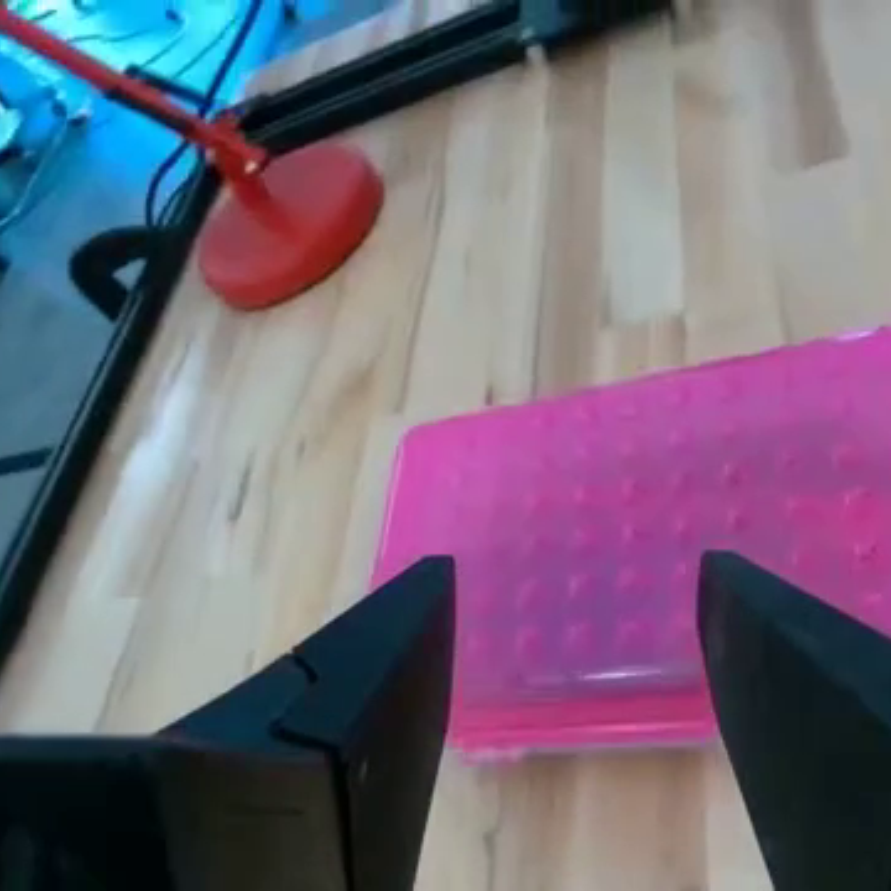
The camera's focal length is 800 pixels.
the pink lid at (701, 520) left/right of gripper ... Right
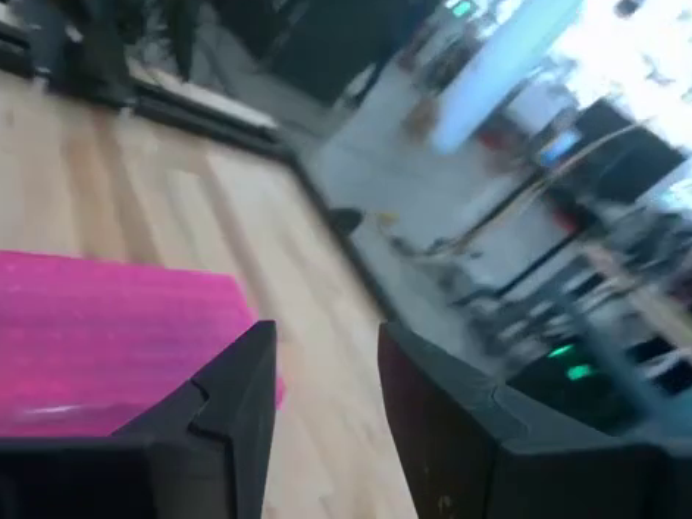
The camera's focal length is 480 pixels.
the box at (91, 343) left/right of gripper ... Left
